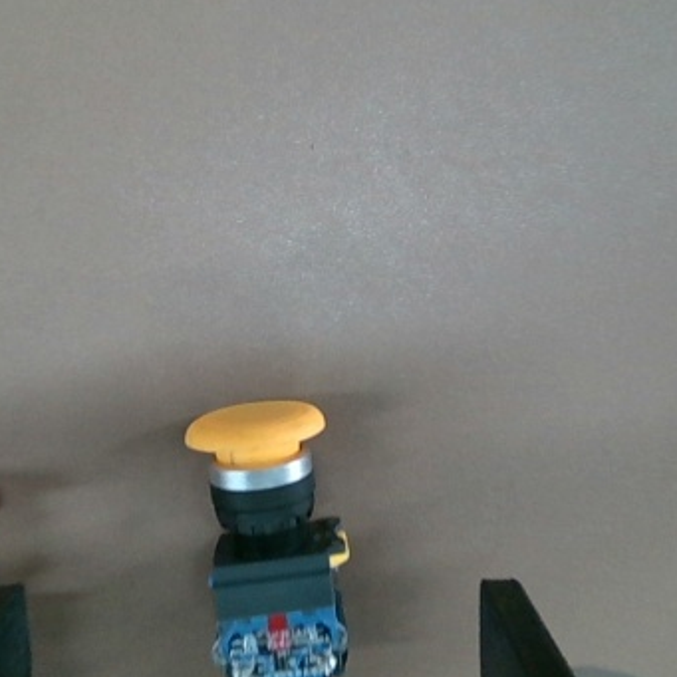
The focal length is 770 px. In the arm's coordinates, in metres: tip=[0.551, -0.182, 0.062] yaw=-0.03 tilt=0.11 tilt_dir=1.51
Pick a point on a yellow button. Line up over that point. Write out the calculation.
Yellow button: at (263, 433)
Spot straight below the gripper: (263, 529)
Offset right in the picture: about -0.001 m
Offset up in the picture: about 0.027 m
Picture right, in the arm's axes = (cos(yaw), sin(yaw)) = (cos(-0.03), sin(-0.03)) = (1.000, -0.030)
Picture up, in the arm's axes = (-sin(yaw), cos(yaw)) = (0.030, 1.000)
Move = offset right * picture right + offset up * picture up = -0.001 * (1.000, -0.030) + 0.027 * (0.030, 1.000) = (0.000, 0.027) m
Goal = tip + move = (0.551, -0.182) + (0.000, 0.027) = (0.551, -0.155) m
Length of the move = sqrt(0.000^2 + 0.027^2) = 0.027 m
Lined up before moving (within 0.02 m)? 0.027 >= 0.02, so no
